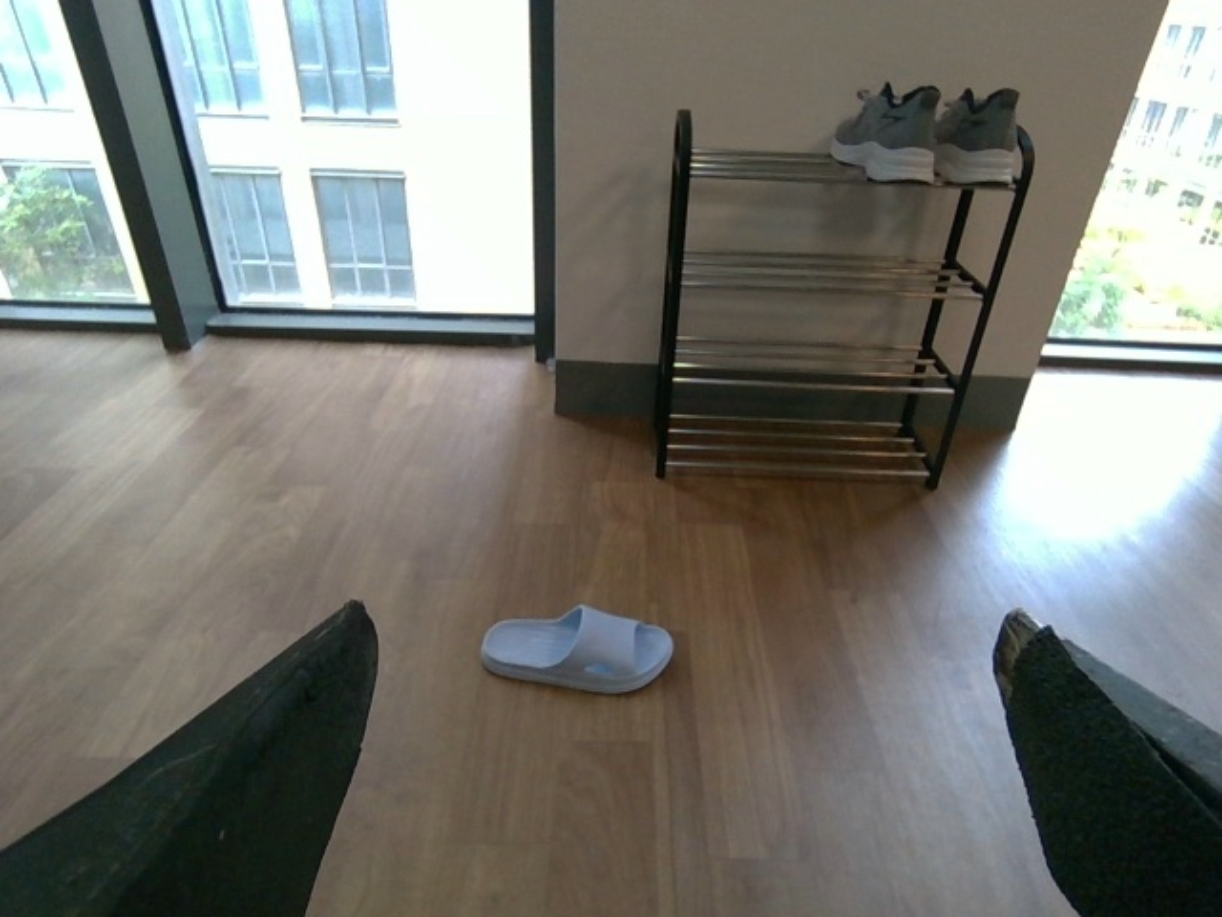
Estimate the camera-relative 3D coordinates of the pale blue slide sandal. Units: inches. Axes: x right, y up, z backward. (-0.6, -8.0, -33.9)
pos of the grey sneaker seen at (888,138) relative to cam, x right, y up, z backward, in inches (15.1, 18.0, -41.1)
